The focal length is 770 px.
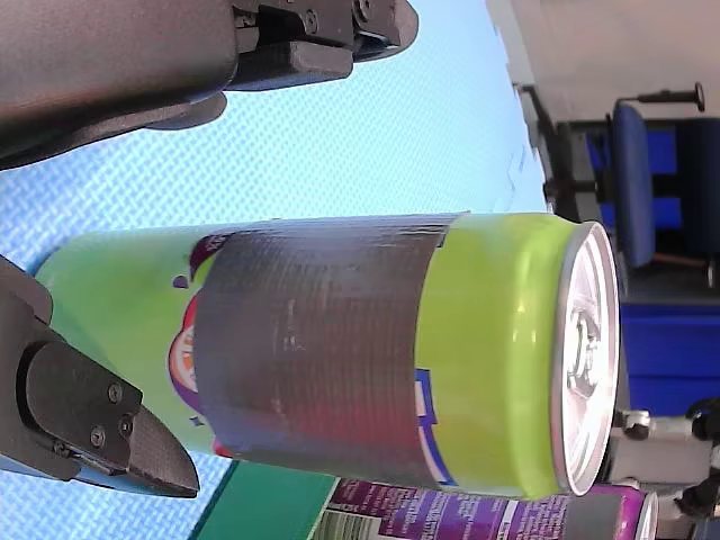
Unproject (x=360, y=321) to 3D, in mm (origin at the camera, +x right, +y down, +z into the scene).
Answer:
(9, 2, 132)

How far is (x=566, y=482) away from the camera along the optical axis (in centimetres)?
12.2

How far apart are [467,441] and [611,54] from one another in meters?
2.37

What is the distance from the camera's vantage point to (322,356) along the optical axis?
13.5 centimetres

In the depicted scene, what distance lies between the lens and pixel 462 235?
0.13 metres

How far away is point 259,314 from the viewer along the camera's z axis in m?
0.14

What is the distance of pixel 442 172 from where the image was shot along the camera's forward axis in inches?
16.58

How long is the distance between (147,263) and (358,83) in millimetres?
207

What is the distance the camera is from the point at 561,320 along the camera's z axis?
0.11 meters

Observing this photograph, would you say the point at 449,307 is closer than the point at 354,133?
Yes

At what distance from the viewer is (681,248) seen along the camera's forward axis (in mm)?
2396

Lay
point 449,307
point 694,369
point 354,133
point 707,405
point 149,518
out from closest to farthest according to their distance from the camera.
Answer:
1. point 449,307
2. point 149,518
3. point 354,133
4. point 707,405
5. point 694,369

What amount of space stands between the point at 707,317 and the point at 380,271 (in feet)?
9.15

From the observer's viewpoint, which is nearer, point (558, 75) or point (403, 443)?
point (403, 443)

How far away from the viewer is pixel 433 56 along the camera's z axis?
417 mm

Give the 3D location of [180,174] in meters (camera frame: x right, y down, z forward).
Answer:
(-0.042, -0.044, 0.244)

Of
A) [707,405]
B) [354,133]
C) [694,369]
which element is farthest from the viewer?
[694,369]

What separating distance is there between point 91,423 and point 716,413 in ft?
7.53

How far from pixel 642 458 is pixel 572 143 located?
155.0 centimetres

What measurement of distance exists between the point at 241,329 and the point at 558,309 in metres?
0.06

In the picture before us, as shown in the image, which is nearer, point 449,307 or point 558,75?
point 449,307

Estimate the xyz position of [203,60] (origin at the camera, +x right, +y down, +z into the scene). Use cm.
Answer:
(-1.3, -3.1, 8.9)

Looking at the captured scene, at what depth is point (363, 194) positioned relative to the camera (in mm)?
345
